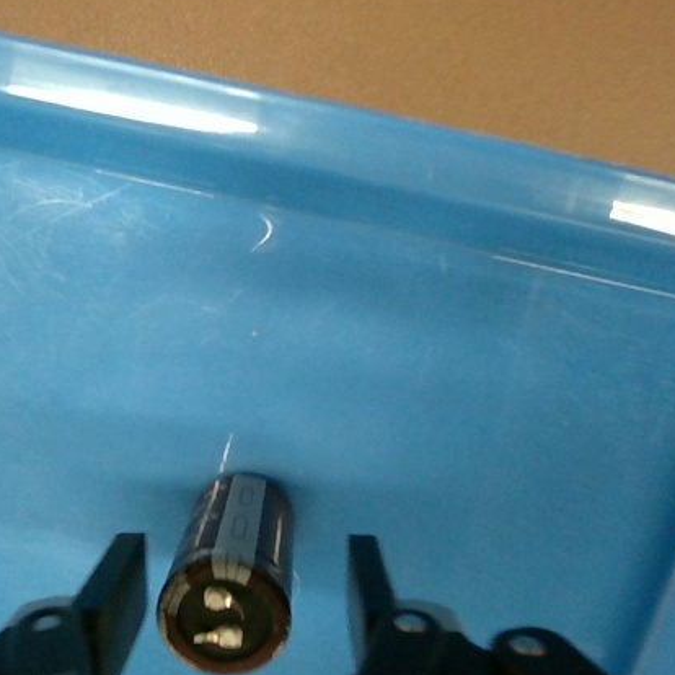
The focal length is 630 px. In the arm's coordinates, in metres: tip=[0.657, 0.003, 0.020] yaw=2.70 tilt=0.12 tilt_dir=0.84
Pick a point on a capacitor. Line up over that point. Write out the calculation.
Capacitor: at (230, 564)
Going straight down, the gripper lands at: (244, 589)
Gap right in the picture ≈ 0.000 m
Gap up in the picture ≈ 0.022 m
Picture right, in the arm's axes = (cos(yaw), sin(yaw)) = (cos(2.70), sin(2.70)) = (-0.904, 0.427)
Picture up, in the arm's axes = (-sin(yaw), cos(yaw)) = (-0.427, -0.904)
Move = gap right * picture right + gap up * picture up = 0.000 * (-0.904, 0.427) + 0.022 * (-0.427, -0.904) = (-0.009, -0.020) m
Goal = tip + move = (0.657, 0.003) + (-0.009, -0.020) = (0.648, -0.017) m
Distance to move = sqrt((-0.009)^2 + (-0.020)^2) = 0.022 m
Lined up before moving (within 0.02 m)? 0.022 >= 0.02, so no
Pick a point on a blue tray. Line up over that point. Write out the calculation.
Blue tray: at (540, 264)
Going straight down, the gripper lands at: (244, 589)
Gap right in the picture ≈ 0.077 m
Gap up in the picture ≈ 0.082 m
Picture right, in the arm's axes = (cos(yaw), sin(yaw)) = (cos(2.70), sin(2.70)) = (-0.904, 0.427)
Picture up, in the arm's axes = (-sin(yaw), cos(yaw)) = (-0.427, -0.904)
Move = gap right * picture right + gap up * picture up = 0.077 * (-0.904, 0.427) + 0.082 * (-0.427, -0.904) = (-0.105, -0.041) m
Goal = tip + move = (0.657, 0.003) + (-0.105, -0.041) = (0.552, -0.038) m
Distance to move = sqrt((-0.105)^2 + (-0.041)^2) = 0.113 m
Lined up before moving (within 0.02 m)? 0.113 >= 0.02, so no
